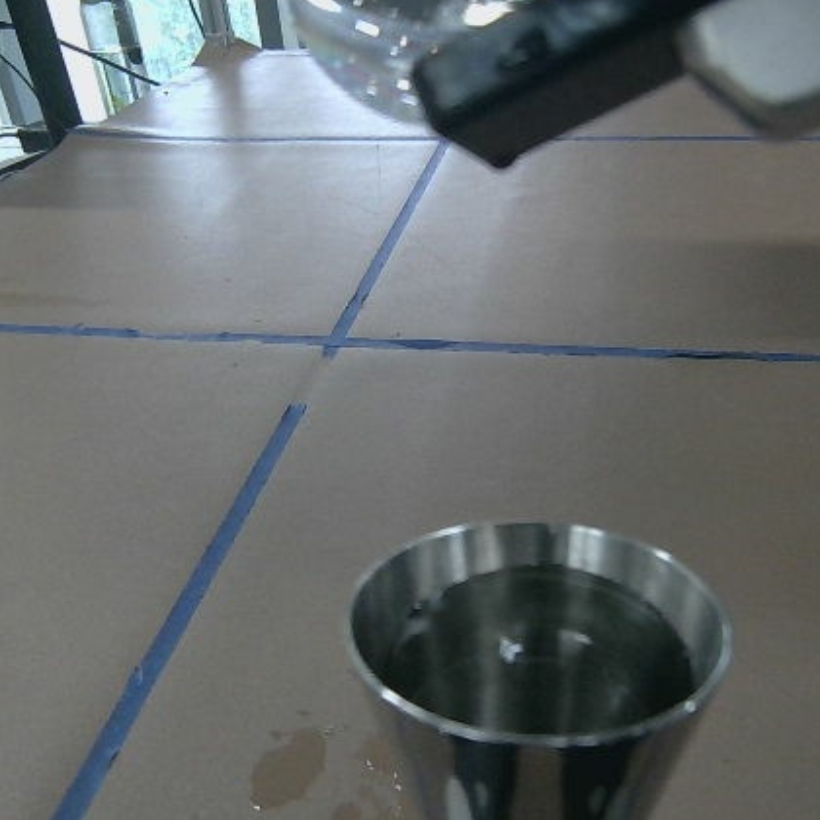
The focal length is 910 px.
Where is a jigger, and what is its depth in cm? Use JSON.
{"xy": [541, 660], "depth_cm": 14.7}
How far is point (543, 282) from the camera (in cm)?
61.7
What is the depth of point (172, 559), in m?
0.40
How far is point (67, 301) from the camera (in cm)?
63.0
